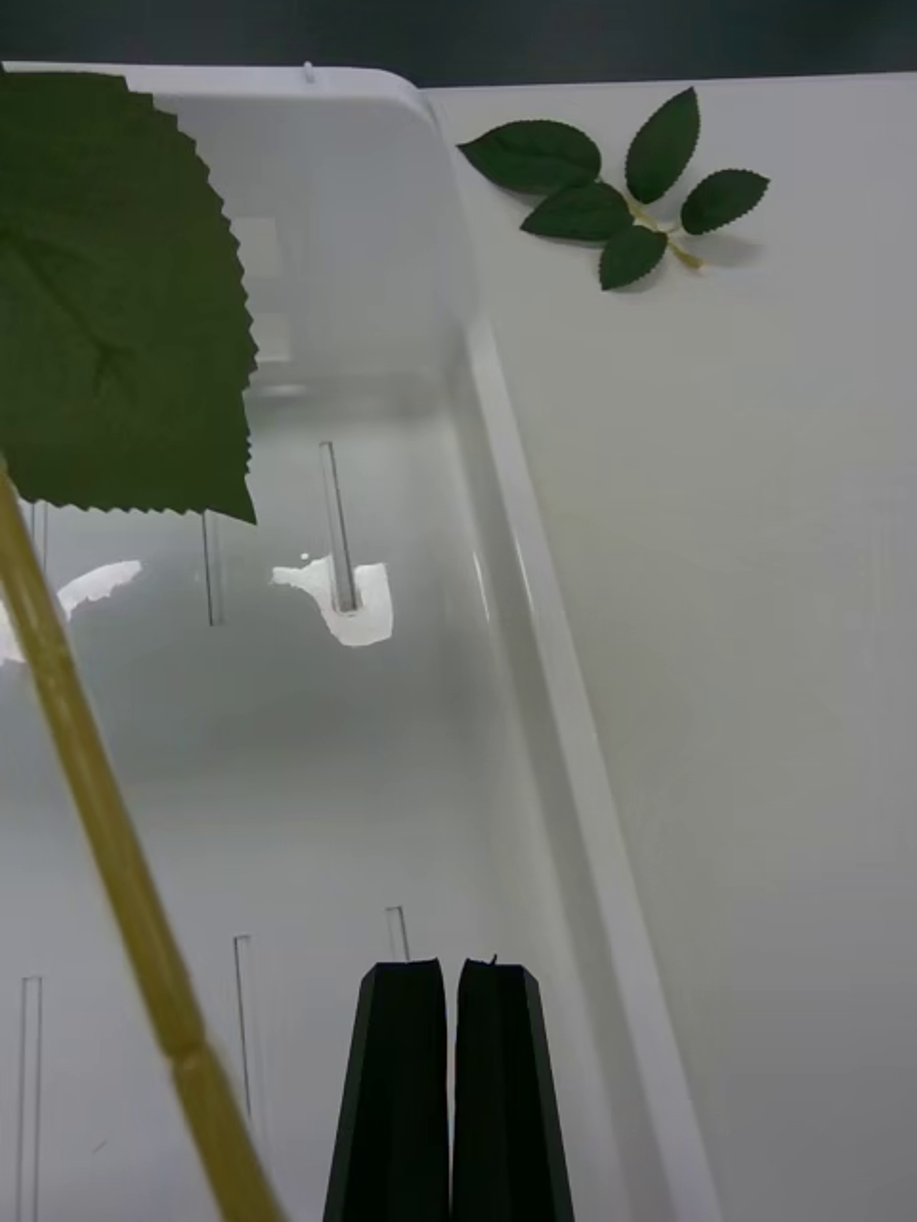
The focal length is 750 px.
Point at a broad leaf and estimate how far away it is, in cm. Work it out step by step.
Pixel: (667, 142)
Endpoints: (640, 128), (688, 160)
Size in pixels = sqrt((688 - 640)^2 + (160 - 128)^2) = 58 px
Physical size ≈ 3.0 cm
Distance from the camera = focal length * physical size / size in pixels = 750 * 3.0 / 58 = 38.8 cm
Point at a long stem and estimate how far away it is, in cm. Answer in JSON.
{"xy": [209, 1100], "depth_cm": 21.3}
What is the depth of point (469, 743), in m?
0.267
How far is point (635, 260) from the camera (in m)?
0.374
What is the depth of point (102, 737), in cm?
24.4
